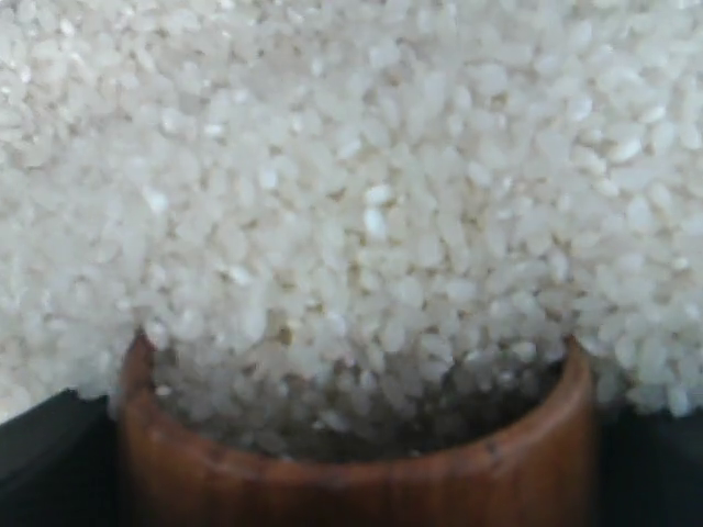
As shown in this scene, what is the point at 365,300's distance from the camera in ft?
0.279

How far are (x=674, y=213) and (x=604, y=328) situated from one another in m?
0.020

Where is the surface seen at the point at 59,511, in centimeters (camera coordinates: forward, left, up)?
(7.1, 3.8, -3.5)

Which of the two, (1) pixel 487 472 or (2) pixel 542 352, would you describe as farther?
(2) pixel 542 352

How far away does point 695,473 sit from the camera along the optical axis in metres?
0.067

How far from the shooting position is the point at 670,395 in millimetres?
82

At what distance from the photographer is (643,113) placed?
0.269ft

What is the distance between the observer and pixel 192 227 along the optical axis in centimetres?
8.8

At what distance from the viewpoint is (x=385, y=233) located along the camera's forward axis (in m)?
0.085

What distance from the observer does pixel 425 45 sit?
8.5cm

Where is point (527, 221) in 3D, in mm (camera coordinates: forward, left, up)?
(82, -27, 3)

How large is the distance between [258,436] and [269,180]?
4.2 centimetres

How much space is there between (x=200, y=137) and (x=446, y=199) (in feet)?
0.135

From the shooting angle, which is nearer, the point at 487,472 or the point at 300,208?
the point at 487,472

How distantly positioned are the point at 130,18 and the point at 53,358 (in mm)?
57

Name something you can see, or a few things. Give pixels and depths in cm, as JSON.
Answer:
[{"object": "wooden cup", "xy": [352, 472], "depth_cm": 6.2}, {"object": "rice", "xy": [363, 197], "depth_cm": 8.5}]

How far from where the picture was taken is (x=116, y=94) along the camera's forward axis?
0.299 ft
